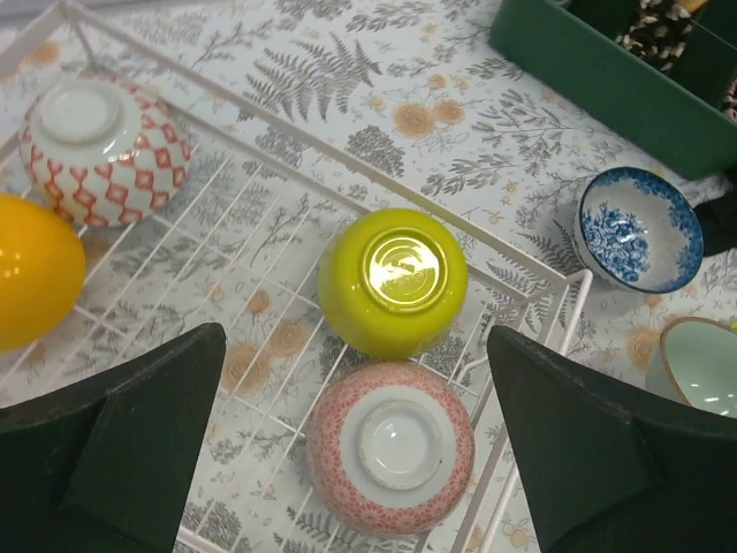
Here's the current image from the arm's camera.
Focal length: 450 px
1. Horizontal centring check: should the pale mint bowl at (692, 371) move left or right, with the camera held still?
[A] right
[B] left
[B] left
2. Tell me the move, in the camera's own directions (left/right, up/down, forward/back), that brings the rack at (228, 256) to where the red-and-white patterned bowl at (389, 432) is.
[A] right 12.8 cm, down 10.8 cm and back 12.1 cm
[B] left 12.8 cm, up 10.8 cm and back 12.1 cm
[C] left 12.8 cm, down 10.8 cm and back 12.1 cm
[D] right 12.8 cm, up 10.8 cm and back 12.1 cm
[A] right 12.8 cm, down 10.8 cm and back 12.1 cm
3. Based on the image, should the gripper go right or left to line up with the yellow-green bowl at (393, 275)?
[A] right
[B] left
[A] right
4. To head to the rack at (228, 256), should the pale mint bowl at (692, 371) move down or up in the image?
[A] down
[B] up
[B] up
